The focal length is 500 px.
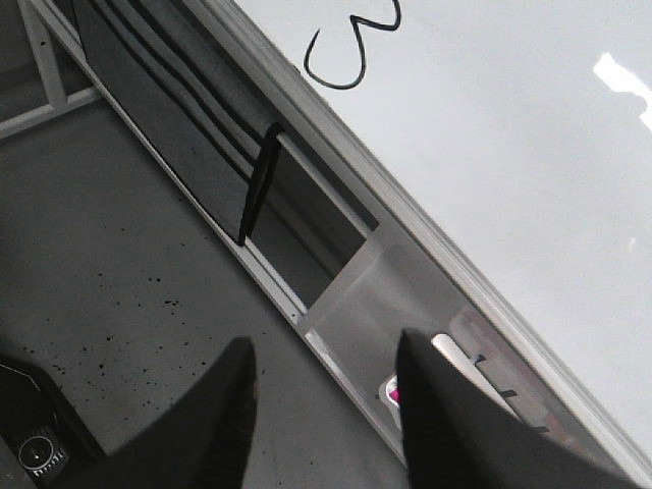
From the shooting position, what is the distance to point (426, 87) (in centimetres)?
33.2

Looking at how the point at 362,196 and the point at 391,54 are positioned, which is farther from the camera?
the point at 362,196

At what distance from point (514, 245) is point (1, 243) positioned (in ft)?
3.56

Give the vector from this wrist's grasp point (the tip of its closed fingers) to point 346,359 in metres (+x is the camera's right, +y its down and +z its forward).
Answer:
(0.022, 0.136, 0.552)

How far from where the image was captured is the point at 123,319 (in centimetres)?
104.9

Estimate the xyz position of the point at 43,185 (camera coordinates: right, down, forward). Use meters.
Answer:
(-0.642, -0.107, 1.127)

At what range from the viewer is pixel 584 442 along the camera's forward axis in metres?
0.35

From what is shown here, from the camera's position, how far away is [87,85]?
1.16 m

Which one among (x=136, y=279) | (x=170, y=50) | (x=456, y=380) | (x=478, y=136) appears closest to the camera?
(x=456, y=380)

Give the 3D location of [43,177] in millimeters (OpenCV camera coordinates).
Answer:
(-646, -126, 1134)

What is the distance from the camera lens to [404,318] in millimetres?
504

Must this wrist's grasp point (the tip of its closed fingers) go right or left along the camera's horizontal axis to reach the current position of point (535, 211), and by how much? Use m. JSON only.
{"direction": "right", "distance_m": 0.129}

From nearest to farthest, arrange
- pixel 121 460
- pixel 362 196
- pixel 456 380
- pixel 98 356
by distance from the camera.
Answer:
pixel 121 460 → pixel 456 380 → pixel 362 196 → pixel 98 356

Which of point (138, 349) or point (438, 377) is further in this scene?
point (138, 349)

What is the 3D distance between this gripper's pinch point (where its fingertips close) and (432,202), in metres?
0.25

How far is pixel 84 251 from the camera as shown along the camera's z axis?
42.95 inches

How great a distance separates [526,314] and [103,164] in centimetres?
110.0

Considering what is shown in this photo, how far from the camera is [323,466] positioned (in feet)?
3.40

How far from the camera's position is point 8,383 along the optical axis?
32.96 inches

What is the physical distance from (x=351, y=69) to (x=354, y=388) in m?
0.49

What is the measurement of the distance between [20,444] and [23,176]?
616 millimetres

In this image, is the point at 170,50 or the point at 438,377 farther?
the point at 170,50

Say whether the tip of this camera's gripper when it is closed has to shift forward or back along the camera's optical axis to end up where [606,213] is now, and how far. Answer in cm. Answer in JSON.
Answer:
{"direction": "forward", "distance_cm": 18.0}

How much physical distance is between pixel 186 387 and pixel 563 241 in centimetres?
88.8

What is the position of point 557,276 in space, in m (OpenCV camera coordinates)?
(0.145, 0.027, 0.319)

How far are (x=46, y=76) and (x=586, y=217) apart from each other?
1099 millimetres

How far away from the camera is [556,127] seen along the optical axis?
300mm
